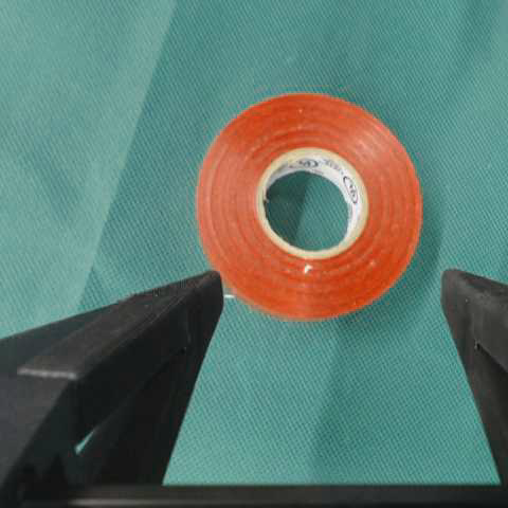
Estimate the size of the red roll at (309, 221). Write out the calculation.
Actual span ≈ 7.4 cm
Opposite edges: (309, 94), (309, 320)
Apparent span = 320 - 94 = 226 px
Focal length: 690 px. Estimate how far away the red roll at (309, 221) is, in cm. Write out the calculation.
Distance = focal length · actual span / apparent span = 690 · 7.4 / 226 = 22.6 cm
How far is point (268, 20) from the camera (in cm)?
25.0
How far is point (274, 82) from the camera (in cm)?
24.7
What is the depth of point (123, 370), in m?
0.102
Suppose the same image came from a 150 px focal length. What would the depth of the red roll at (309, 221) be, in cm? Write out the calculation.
Distance = focal length · actual span / apparent span = 150 · 7.4 / 226 = 4.9 cm
